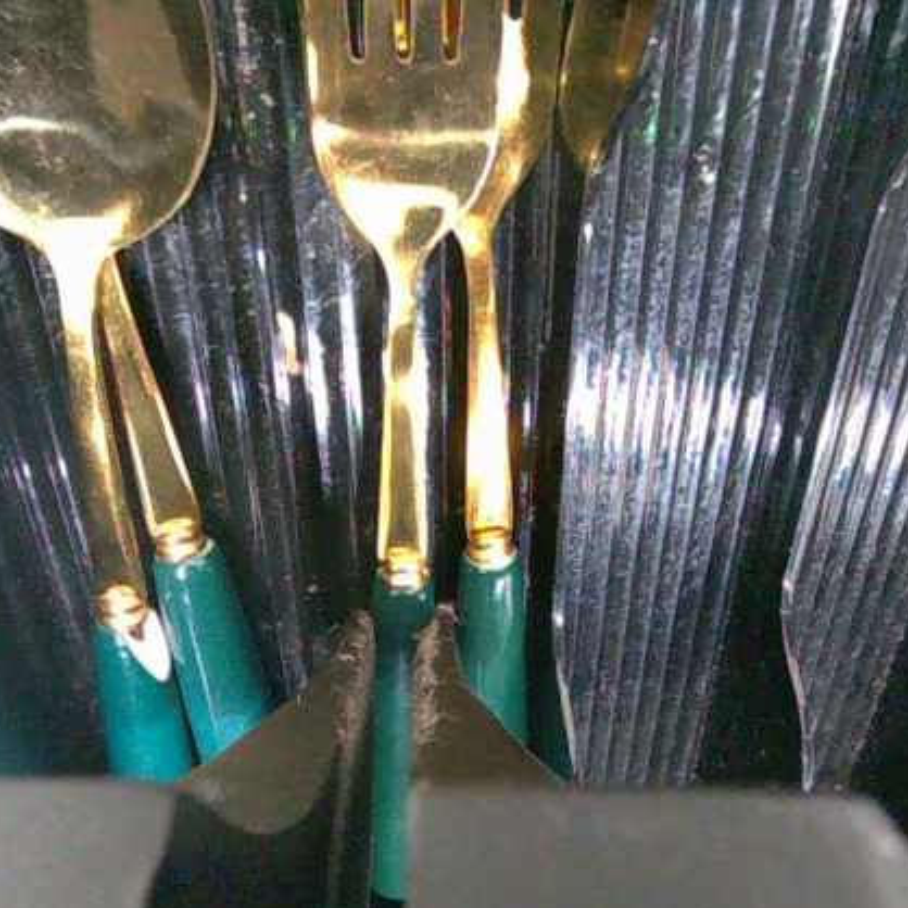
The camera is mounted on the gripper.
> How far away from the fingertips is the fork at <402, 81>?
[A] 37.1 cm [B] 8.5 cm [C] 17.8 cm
B
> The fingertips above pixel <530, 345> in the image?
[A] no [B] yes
A
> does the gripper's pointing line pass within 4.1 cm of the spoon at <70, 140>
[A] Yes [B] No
B
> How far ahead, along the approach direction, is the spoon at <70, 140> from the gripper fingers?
1.3 cm
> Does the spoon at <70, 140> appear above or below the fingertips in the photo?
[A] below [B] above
B
